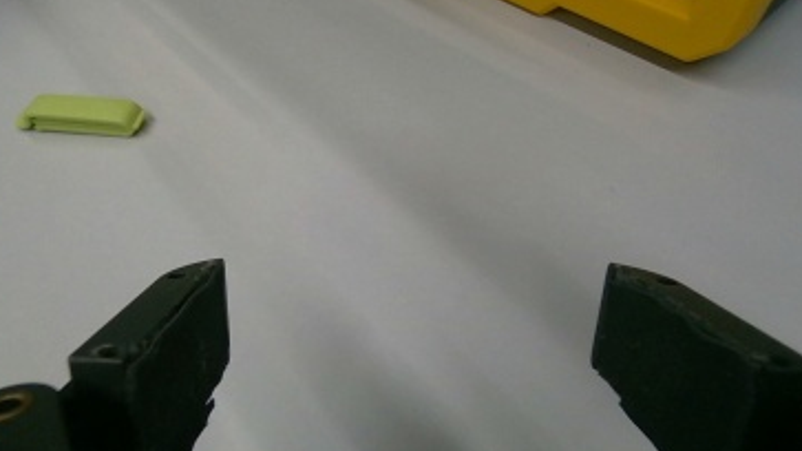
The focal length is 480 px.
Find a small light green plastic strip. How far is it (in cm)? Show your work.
Position in the image: (74, 113)
Endpoints: (79, 131), (82, 96)
Size in the image = √((82 - 79)² + (131 - 96)²) = 35 px
Actual size ≈ 1.6 cm
Distance from the camera = focal length × actual size / size in the image = 480 × 1.6 / 35 = 21.9 cm
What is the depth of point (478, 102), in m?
0.193
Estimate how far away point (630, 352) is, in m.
0.086
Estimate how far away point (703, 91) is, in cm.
17.8
